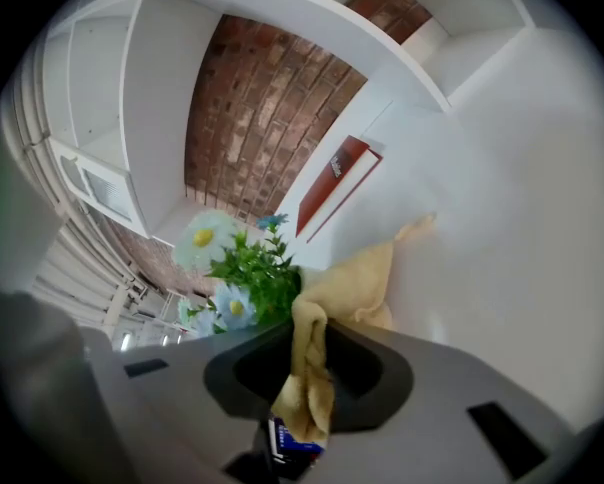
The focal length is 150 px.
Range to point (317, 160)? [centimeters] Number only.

42.6

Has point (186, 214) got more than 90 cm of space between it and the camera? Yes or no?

No.

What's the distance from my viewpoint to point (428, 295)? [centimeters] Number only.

9.7

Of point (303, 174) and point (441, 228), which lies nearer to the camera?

point (441, 228)

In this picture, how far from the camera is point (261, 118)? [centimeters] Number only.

40.8

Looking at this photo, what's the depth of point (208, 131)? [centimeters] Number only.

43.9

